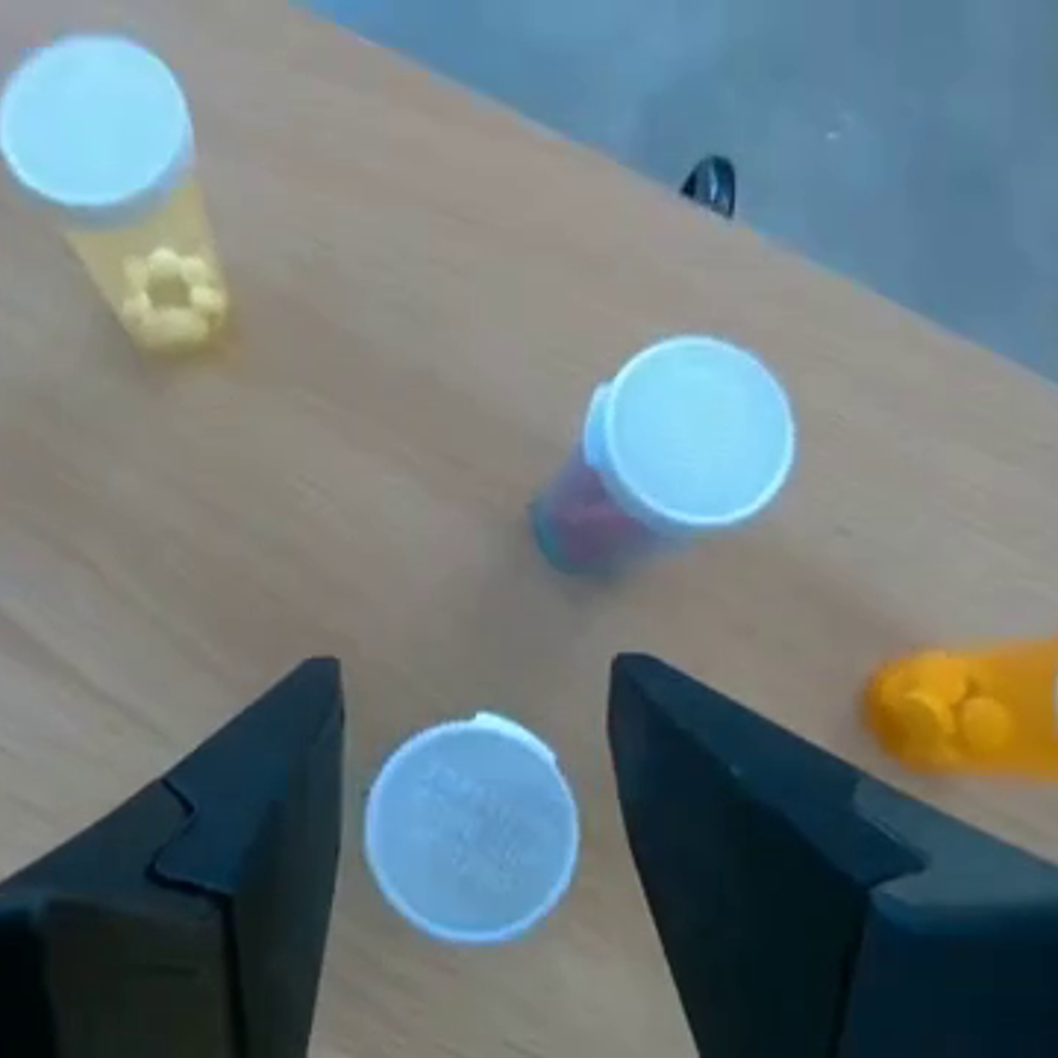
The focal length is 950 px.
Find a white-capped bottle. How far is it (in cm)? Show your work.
Position in the image: (471, 830)
Edges: (439, 724), (501, 941)
Span in pixels = sqrt((501 - 439)**2 + (941 - 724)**2) = 226 px
Actual span ~ 2.7 cm
Distance from the camera = focal length * actual span / span in pixels = 950 * 2.7 / 226 = 11.3 cm
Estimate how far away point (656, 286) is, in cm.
19.8
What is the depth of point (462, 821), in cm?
11.6
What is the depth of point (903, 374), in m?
0.20
